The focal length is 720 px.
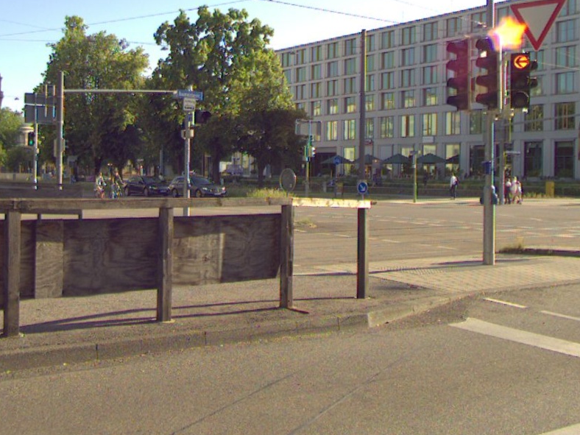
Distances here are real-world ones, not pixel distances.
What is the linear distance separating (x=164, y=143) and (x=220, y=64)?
985 cm

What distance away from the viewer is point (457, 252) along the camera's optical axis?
13.2m

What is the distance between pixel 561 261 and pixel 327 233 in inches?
229

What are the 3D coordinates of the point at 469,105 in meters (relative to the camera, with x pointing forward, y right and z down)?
(11.89, 2.73, -1.69)

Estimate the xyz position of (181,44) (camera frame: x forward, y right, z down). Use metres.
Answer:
(65.29, -10.02, -15.25)

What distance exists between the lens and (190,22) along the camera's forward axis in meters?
66.9

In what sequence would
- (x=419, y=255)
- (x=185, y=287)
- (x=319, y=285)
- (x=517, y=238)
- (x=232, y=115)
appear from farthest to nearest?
(x=232, y=115)
(x=517, y=238)
(x=419, y=255)
(x=319, y=285)
(x=185, y=287)

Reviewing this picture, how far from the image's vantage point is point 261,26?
67.3 metres

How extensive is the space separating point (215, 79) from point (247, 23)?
28.2 feet

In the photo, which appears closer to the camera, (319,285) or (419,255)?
(319,285)

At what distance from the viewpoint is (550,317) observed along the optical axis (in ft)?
26.4

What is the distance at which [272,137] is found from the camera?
2399 inches

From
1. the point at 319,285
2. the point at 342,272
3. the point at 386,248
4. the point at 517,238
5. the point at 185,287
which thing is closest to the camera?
the point at 185,287

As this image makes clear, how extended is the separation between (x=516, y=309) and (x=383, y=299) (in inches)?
61.0

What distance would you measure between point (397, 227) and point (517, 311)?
11.2 meters

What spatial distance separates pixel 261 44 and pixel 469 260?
5827cm

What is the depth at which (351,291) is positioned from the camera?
27.8 feet

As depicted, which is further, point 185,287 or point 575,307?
point 575,307

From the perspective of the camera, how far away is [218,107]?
205ft

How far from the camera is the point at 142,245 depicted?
6340mm

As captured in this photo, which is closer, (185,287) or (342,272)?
(185,287)

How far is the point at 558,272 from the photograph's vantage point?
11.1m

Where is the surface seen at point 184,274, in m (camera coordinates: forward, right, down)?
(6.63, -0.98, 0.51)
